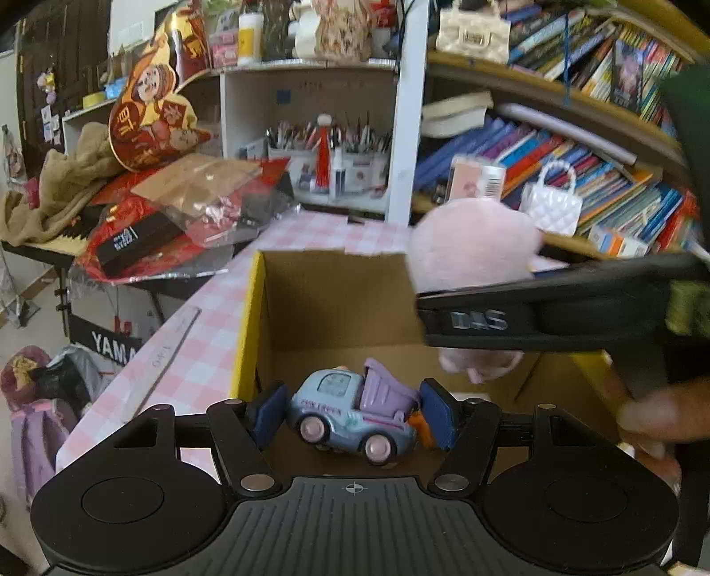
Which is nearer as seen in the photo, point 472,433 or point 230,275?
point 472,433

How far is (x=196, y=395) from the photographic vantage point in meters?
0.289

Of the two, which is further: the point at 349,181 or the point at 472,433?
the point at 349,181

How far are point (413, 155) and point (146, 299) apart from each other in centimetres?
105.2

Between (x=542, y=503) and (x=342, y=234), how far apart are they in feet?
1.835

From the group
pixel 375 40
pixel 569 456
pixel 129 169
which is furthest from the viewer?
pixel 129 169

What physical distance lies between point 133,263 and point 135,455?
1.616ft

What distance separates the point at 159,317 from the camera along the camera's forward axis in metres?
1.104

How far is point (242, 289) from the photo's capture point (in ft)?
1.407

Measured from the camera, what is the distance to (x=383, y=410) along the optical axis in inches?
4.85

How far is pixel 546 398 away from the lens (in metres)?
0.251

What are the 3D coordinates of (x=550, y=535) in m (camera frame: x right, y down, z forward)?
(0.034, 0.040, 0.040)

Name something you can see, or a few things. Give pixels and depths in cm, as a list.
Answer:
- pale-blue plastic toy truck [351, 417]: 11.8 cm
- open yellow cardboard box [337, 310]: 32.0 cm

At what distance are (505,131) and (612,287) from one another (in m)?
0.641

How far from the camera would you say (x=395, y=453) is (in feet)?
0.372

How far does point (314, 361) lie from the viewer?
13.23 inches

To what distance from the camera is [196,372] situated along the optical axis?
31.1 centimetres

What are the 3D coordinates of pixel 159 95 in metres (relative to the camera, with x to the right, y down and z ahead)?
(-0.442, -0.472, 0.532)
